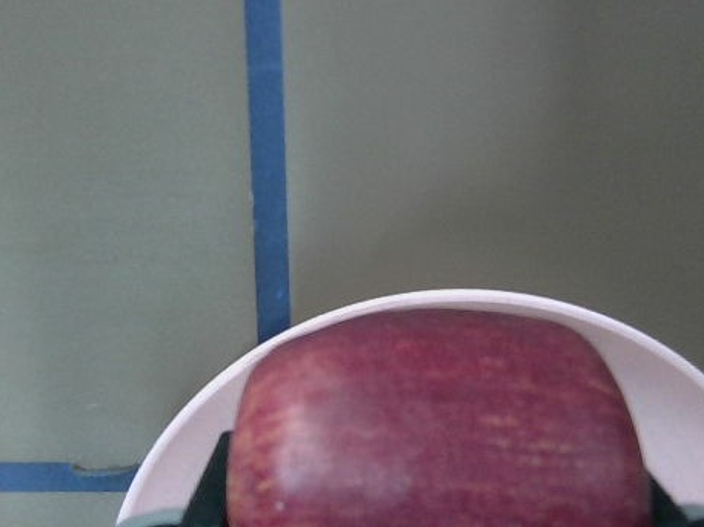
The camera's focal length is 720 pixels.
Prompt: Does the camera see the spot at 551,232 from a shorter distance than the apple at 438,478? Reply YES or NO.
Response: NO

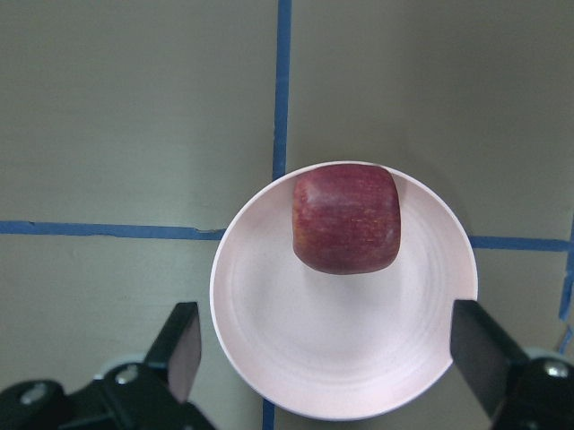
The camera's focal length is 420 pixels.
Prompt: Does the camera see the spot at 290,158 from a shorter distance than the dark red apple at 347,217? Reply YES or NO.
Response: NO

